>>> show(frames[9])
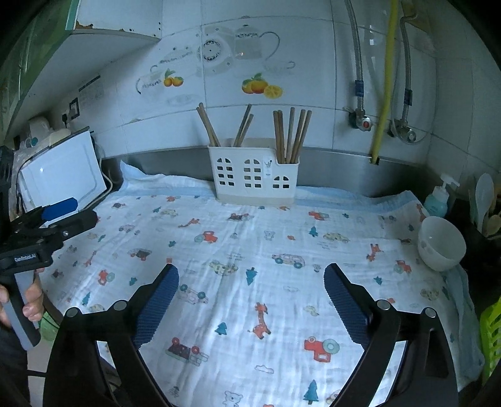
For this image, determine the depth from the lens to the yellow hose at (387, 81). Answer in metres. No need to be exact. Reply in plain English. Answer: 0.28 m, roughly.
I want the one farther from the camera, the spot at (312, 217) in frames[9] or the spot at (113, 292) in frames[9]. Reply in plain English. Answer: It would be the spot at (312, 217) in frames[9].
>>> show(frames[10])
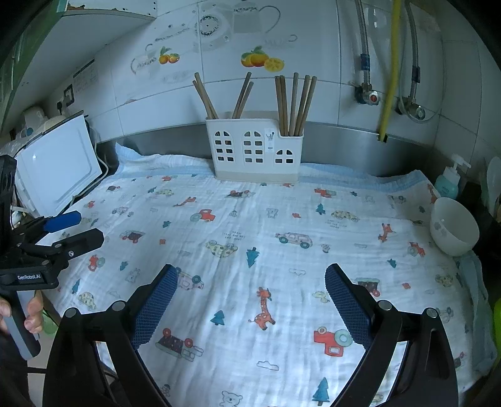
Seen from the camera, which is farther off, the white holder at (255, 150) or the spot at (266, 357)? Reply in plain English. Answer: The white holder at (255, 150).
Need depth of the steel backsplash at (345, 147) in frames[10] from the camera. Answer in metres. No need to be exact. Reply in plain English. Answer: Roughly 0.41 m.
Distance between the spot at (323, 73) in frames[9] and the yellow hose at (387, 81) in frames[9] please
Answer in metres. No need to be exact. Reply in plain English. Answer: Estimated: 0.16 m.
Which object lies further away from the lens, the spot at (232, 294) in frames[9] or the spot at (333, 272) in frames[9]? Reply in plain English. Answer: The spot at (232, 294) in frames[9] is further.
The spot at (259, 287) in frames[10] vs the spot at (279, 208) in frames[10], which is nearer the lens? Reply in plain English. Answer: The spot at (259, 287) in frames[10] is nearer.
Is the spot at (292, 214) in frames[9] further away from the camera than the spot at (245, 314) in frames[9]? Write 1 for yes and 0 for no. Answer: 1
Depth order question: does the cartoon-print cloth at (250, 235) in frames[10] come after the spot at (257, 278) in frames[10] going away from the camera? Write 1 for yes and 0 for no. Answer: 1
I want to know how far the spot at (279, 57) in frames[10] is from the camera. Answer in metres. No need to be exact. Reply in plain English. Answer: Its depth is about 0.33 m.
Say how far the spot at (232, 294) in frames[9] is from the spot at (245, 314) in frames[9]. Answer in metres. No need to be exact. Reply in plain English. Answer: The distance is about 0.04 m.
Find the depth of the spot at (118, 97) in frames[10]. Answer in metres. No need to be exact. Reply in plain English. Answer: I'd say 0.42 m.
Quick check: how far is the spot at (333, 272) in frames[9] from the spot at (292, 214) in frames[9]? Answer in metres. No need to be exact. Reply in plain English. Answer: It's about 0.32 m.
